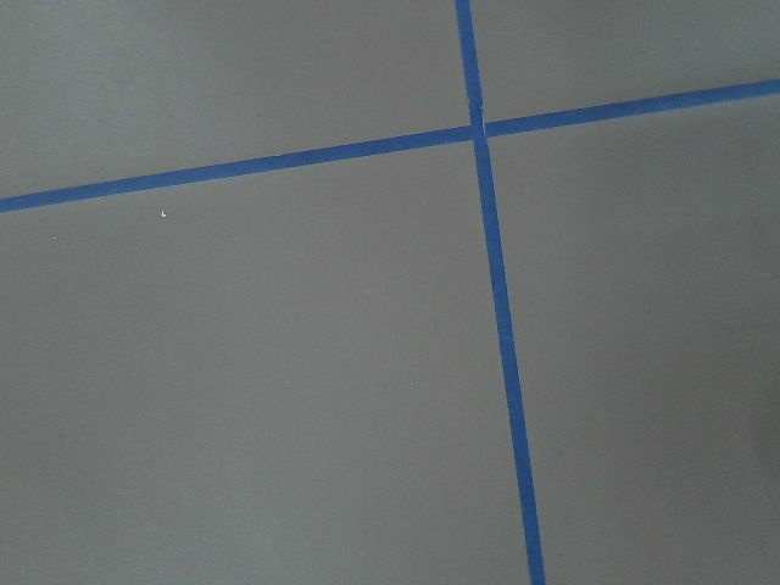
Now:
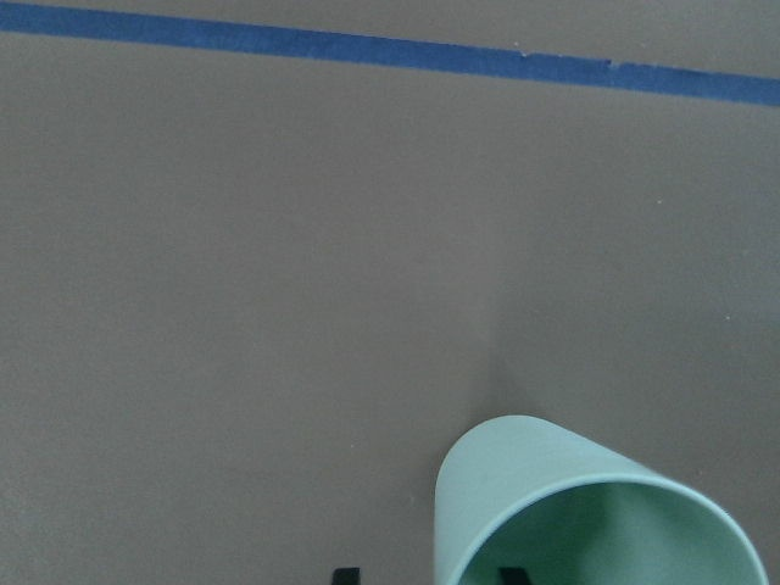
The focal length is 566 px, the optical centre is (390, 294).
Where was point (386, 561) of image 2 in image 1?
out of view
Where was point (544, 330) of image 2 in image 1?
out of view
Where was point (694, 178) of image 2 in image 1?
out of view
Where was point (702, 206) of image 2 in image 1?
out of view
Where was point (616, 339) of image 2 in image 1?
out of view
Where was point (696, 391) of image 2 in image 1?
out of view
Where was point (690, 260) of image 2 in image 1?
out of view
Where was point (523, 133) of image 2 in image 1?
out of view
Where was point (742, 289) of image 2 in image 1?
out of view
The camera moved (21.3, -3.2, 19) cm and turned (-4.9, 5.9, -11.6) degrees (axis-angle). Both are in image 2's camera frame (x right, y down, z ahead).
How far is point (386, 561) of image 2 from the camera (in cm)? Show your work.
In image 1: out of view, so can't triangulate
Depth ≈ 20.7 cm
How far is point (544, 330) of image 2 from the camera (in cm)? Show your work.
In image 1: out of view, so can't triangulate
Depth ≈ 20.2 cm
